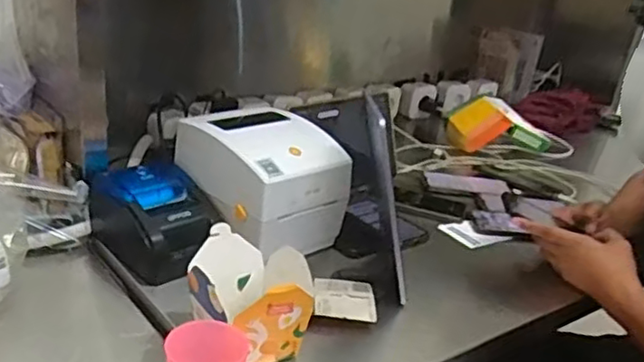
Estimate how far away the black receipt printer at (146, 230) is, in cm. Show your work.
Endpoints: (94, 176), (186, 267)
True size ≈ 18.5 cm
Apparent size = √((186 - 94)² + (267 - 176)²) = 129 px
Focal length ≈ 640 px
Distance = focal length · true size / apparent size = 640 · 18.5 / 129 = 91.8 cm
